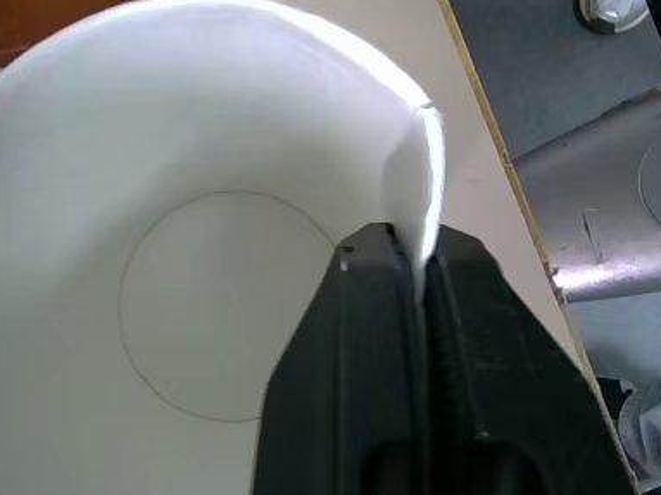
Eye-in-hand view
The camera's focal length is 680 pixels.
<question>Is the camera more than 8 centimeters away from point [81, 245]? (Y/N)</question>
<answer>Y</answer>
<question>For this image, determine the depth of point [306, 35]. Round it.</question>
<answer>7 centimeters</answer>
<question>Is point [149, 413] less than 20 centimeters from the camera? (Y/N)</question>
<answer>Y</answer>
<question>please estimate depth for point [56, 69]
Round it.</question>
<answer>8 centimeters</answer>
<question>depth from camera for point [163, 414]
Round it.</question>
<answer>14 centimeters</answer>
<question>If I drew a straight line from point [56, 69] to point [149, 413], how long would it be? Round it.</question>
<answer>8 centimeters</answer>
